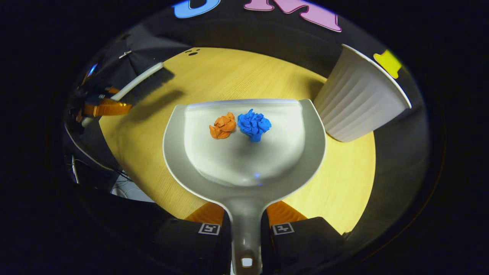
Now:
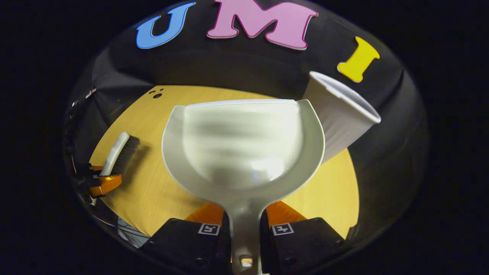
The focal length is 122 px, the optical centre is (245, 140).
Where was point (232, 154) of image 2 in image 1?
moved
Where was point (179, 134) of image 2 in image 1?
moved
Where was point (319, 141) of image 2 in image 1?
moved
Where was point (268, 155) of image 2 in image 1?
moved
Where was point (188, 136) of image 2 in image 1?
moved
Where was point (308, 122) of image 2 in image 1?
moved
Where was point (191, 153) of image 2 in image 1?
moved
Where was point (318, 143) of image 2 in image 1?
moved
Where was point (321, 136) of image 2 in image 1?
moved
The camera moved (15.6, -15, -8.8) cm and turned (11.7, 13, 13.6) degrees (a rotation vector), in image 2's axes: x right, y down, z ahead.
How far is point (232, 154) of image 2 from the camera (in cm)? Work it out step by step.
Match in image 1: it moved, so can't triangulate
Depth by eye: about 15.0 cm
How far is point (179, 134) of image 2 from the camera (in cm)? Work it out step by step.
Match in image 1: it moved, so can't triangulate
Depth by eye: about 14.8 cm
